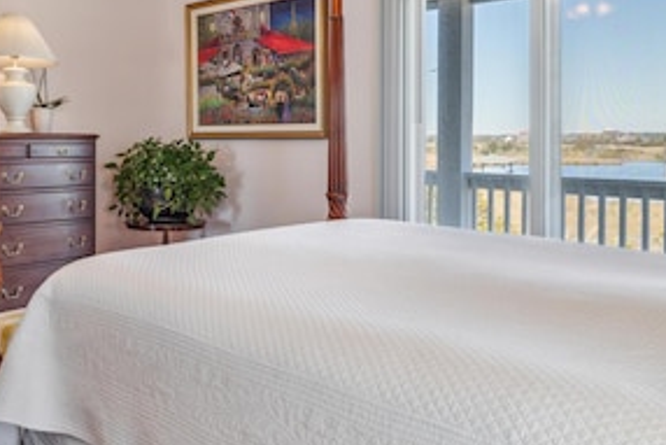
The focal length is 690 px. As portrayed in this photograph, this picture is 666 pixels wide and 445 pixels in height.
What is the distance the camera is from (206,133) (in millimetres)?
4568

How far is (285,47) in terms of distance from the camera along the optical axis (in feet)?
13.5

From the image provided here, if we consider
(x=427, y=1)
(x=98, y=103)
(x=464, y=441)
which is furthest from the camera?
(x=98, y=103)

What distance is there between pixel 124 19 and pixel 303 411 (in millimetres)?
3933

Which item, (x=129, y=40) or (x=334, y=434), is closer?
(x=334, y=434)

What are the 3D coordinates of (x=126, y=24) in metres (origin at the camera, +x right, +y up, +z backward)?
(-1.42, 1.37, -4.46)

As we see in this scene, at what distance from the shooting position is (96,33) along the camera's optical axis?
14.0 feet

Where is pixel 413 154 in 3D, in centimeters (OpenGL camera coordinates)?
(38, 36, -364)

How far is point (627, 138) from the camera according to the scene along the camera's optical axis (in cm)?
318

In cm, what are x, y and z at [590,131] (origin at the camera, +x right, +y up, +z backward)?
(109, 42, -326)

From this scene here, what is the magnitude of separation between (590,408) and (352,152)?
299cm

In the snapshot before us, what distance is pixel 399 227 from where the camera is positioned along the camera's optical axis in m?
2.64

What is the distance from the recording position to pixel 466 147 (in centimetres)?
360

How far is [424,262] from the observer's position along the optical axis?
197 centimetres

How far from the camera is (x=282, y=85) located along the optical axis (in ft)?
13.6

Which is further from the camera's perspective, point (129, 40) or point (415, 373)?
point (129, 40)

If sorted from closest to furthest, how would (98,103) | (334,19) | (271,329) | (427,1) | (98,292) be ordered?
(271,329) → (98,292) → (334,19) → (427,1) → (98,103)

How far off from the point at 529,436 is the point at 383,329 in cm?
33

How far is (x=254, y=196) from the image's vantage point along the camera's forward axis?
14.5ft

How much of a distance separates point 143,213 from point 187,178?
36 centimetres

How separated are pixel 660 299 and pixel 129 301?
1.09 m

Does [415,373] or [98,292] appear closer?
[415,373]

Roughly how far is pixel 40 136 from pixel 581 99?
2.66 meters
